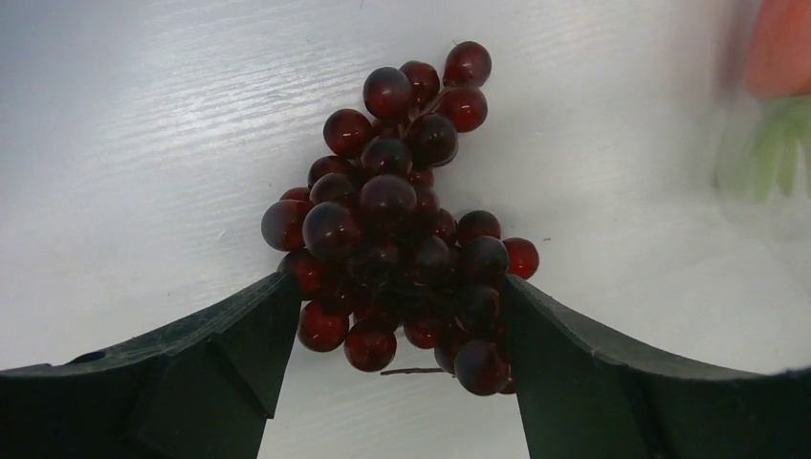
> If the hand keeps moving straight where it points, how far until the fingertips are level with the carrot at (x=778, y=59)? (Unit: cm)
12.3 cm
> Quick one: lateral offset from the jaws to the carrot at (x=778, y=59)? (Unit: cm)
right by 19.1 cm
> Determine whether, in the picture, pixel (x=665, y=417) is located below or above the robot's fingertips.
below
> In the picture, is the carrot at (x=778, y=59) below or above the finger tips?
above
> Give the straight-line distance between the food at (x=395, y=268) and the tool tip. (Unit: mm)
6 mm
